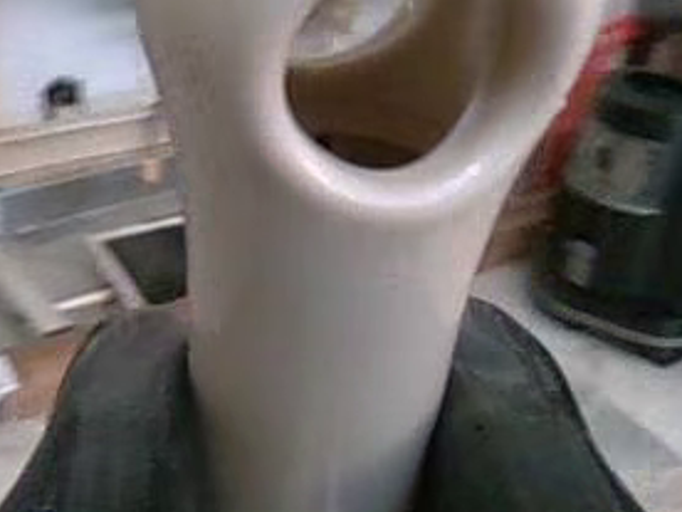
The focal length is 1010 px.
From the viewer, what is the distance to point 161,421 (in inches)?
2.95

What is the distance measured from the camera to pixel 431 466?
8.1 cm

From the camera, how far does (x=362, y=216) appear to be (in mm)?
64

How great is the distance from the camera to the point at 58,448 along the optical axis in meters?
0.07

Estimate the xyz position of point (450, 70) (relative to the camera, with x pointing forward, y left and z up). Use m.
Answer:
(0.069, -0.007, 0.012)

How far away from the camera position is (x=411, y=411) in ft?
0.25

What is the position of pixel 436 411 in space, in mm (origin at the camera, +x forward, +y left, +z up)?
(81, -7, -12)

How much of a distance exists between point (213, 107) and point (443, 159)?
0.052ft

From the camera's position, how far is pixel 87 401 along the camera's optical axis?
77mm

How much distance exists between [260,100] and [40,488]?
0.03 metres

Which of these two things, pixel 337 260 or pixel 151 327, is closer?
pixel 337 260

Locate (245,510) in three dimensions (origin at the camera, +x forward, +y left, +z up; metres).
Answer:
(0.081, 0.008, -0.021)

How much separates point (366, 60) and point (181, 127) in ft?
0.05

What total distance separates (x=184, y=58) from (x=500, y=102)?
2.1cm

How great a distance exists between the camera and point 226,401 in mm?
76

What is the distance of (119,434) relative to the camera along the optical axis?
7.3 centimetres

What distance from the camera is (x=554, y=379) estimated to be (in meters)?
0.08

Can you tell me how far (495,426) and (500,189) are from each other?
0.02 meters
